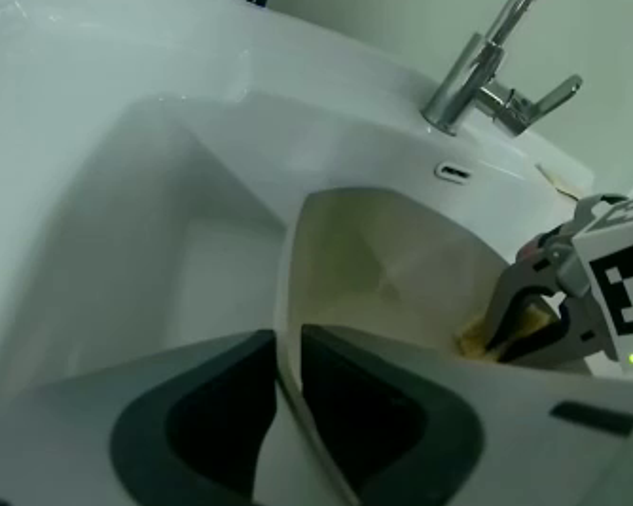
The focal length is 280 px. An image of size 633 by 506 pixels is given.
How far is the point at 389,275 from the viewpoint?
0.277m

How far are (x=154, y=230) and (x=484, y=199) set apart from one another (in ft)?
1.167

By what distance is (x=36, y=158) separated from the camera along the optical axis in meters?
0.096

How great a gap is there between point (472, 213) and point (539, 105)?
0.481ft

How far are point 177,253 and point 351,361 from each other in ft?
0.571

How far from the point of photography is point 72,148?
109mm

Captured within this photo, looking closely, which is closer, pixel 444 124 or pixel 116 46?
pixel 116 46

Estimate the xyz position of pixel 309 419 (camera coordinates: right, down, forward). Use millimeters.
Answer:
(-2, 66, 111)

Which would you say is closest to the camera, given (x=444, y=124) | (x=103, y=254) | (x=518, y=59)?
(x=103, y=254)

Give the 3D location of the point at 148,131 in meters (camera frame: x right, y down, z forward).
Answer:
(-0.113, -0.078, 0.160)

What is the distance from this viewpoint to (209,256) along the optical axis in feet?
0.739

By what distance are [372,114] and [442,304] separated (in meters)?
0.197

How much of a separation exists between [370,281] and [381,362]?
0.189 metres

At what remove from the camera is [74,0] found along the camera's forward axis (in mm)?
143

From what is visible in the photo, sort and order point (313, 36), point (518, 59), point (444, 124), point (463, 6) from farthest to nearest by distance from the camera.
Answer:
point (518, 59) > point (463, 6) > point (444, 124) > point (313, 36)

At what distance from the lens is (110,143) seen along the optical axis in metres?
0.128

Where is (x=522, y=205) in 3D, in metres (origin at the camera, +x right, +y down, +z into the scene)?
(0.289, -0.054, 0.358)

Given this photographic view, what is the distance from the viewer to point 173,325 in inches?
7.37

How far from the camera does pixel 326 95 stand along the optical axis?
0.217m

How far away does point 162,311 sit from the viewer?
0.606 ft

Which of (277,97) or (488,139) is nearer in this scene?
(277,97)

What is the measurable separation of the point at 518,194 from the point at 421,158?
18.7 cm

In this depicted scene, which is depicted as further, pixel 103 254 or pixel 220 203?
pixel 220 203
